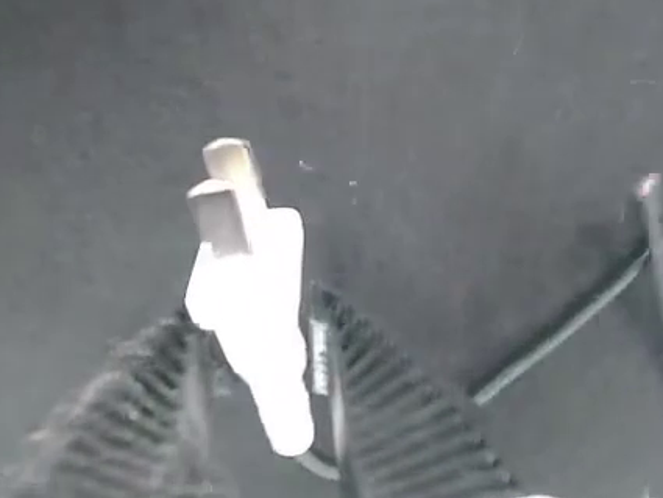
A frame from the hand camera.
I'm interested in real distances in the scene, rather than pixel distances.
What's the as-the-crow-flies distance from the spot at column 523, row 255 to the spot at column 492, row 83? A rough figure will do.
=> 0.04m
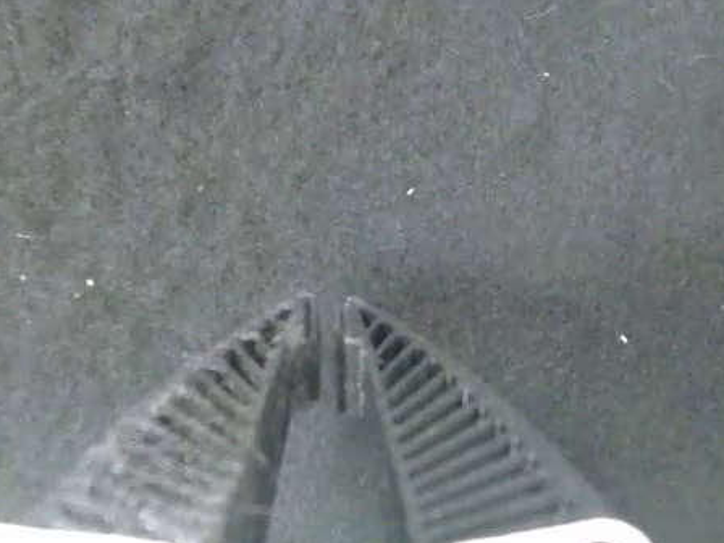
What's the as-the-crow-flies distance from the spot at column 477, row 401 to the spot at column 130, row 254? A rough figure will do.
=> 0.07m
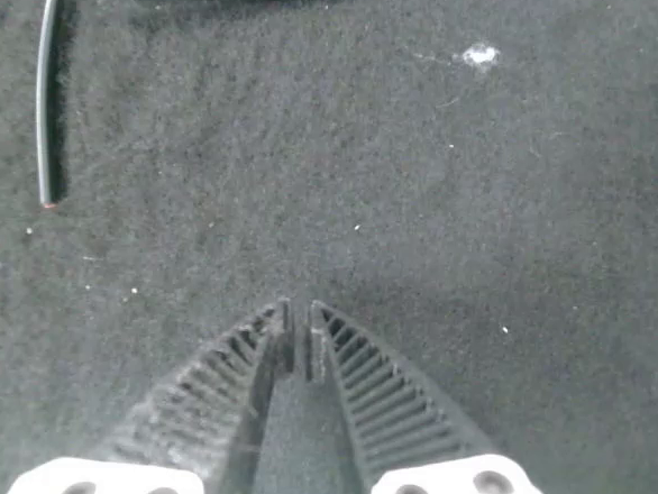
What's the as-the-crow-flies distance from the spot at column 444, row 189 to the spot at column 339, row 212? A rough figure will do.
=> 0.03m
